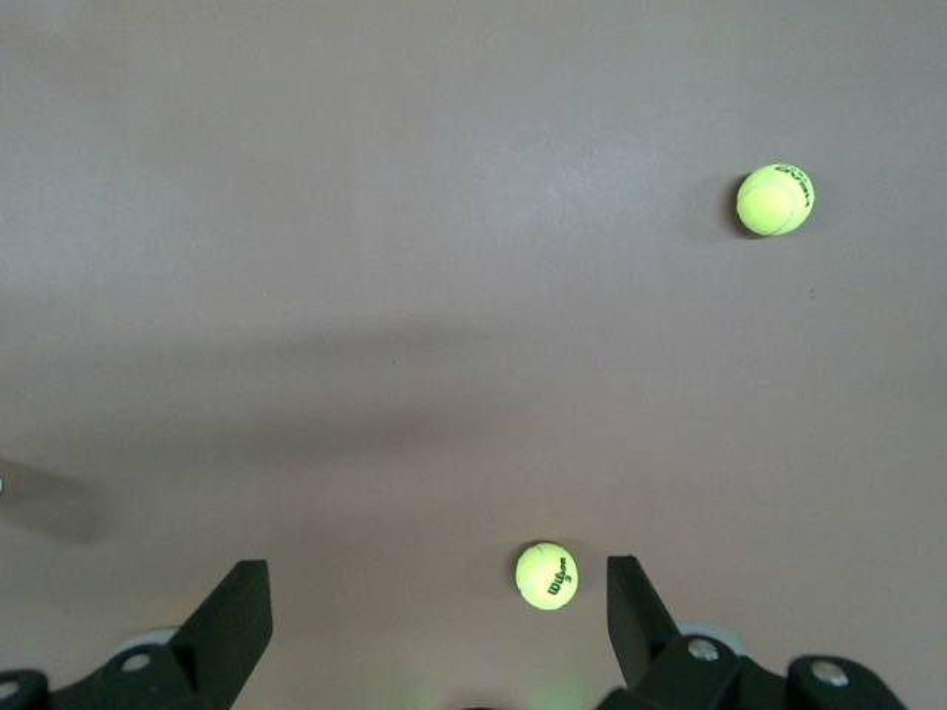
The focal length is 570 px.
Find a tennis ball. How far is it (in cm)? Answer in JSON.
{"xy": [777, 195], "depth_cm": 52.5}
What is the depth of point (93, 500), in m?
0.662
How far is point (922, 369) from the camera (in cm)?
60.9
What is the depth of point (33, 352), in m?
0.629
